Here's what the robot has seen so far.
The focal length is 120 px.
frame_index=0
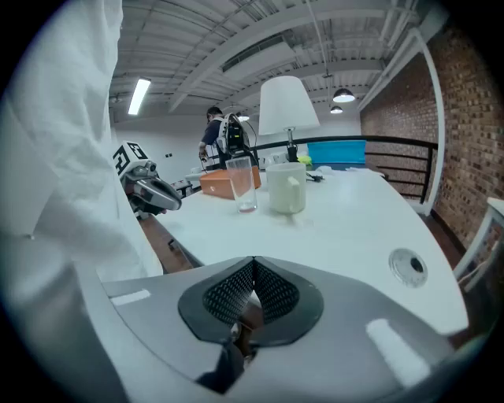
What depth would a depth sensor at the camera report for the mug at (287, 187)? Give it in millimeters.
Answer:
239
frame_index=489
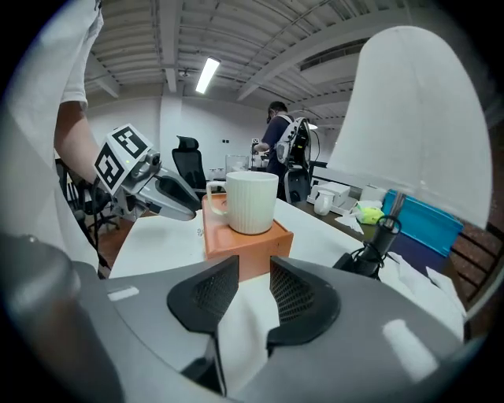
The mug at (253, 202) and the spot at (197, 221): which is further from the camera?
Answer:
spot at (197, 221)
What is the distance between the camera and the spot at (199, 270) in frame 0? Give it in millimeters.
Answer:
75
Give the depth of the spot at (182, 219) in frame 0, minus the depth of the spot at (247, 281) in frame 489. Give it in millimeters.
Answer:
136
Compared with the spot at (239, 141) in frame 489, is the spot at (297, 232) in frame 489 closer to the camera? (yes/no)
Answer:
yes
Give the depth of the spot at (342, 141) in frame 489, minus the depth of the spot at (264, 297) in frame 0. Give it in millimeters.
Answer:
29
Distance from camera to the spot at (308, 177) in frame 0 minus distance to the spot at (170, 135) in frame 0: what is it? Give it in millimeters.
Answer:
-2596
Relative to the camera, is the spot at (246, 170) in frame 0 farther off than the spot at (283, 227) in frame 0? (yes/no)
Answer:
yes
